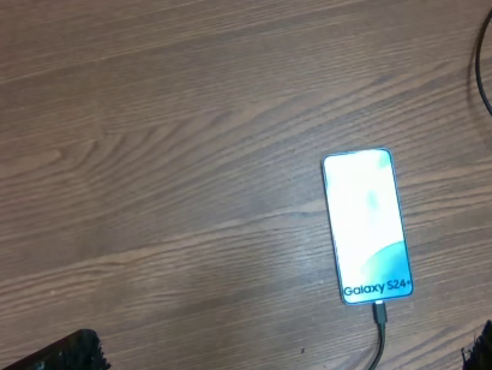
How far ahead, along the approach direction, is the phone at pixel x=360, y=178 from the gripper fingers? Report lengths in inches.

~12.5 inches

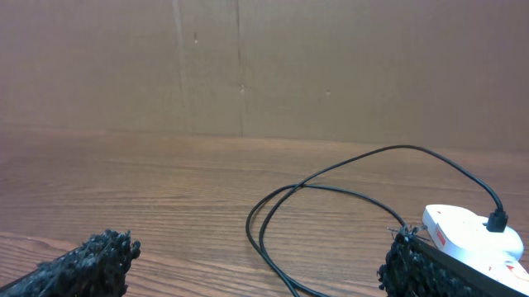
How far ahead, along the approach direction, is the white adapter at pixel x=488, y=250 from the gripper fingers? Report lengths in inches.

~4.8 inches

